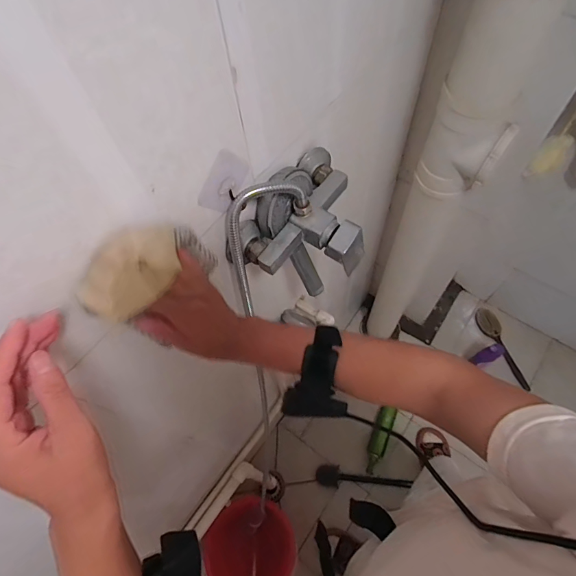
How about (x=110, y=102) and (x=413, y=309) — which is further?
(x=413, y=309)

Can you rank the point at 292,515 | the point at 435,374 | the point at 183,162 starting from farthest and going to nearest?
1. the point at 292,515
2. the point at 435,374
3. the point at 183,162

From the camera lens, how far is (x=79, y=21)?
0.713ft

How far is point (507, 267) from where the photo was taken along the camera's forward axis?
4.868 ft

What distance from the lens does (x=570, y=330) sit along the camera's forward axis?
1.547m

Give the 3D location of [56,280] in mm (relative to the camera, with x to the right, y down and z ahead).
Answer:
(-181, -6, 300)

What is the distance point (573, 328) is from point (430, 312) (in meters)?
0.562

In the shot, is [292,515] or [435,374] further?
[292,515]

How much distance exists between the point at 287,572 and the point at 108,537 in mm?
1146

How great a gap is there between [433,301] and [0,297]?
4.698 feet

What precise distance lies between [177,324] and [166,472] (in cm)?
51.8

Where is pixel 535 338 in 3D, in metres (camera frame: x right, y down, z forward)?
(1.003, 0.204, 1.557)

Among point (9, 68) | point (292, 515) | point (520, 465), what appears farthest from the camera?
point (292, 515)

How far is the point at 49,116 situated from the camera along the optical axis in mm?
234

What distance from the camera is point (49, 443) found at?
24.6 centimetres

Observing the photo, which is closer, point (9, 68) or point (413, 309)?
point (9, 68)

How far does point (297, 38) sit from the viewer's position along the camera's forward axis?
37.4 centimetres

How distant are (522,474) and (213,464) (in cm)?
101.7

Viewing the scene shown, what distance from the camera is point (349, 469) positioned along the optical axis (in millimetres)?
1368

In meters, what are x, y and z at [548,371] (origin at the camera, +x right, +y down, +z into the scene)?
(1.041, 0.332, 1.531)

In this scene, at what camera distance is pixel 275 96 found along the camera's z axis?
0.395 m

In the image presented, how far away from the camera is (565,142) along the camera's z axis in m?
0.899

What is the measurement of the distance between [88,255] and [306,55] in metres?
0.297
